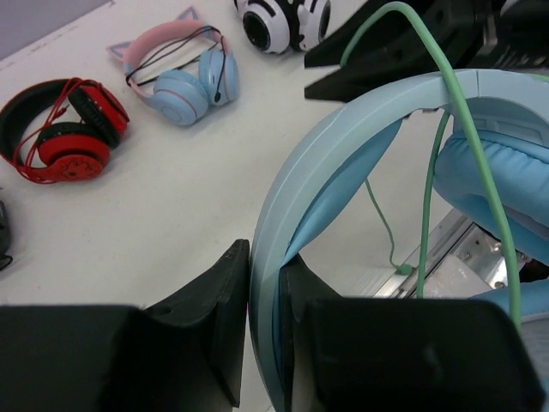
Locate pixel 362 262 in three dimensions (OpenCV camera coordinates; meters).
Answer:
(0.126, 0.076, 0.493)

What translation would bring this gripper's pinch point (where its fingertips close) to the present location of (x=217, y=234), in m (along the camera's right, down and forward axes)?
(-0.081, 0.019, 0.341)

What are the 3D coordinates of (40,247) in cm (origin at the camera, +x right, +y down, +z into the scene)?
(-33.2, 5.2, 46.6)

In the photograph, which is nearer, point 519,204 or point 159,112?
point 519,204

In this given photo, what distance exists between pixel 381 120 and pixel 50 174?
1.609 feet

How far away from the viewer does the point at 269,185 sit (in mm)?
521

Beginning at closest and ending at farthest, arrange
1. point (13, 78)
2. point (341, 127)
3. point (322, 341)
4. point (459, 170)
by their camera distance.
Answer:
point (322, 341) < point (341, 127) < point (459, 170) < point (13, 78)

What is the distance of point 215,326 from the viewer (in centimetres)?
6.9

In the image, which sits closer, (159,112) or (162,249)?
(162,249)

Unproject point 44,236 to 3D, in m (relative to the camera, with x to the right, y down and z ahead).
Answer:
(-0.331, 0.037, 0.471)

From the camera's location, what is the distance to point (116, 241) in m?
0.476

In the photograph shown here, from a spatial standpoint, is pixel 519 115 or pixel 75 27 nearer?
pixel 519 115

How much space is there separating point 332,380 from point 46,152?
1.691ft

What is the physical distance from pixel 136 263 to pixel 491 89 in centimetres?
46.4

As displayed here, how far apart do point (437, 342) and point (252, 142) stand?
53.0cm

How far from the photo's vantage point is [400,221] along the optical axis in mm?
517

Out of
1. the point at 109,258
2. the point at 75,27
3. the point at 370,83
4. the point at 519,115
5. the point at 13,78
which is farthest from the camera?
the point at 75,27

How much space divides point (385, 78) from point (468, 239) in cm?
38.7

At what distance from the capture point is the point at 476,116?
0.433ft

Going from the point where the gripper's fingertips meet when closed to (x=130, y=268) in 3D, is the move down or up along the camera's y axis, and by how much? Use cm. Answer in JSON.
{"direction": "down", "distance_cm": 6.4}

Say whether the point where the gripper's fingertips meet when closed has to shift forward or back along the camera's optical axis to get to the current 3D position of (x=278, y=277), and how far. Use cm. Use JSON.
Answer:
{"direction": "back", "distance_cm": 4.2}

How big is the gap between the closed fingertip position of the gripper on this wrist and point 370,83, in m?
0.142

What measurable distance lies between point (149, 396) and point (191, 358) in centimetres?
1.0

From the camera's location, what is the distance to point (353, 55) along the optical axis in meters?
0.243

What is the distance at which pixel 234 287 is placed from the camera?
95 millimetres

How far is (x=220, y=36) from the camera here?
0.559 m

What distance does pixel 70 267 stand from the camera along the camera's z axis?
460 mm
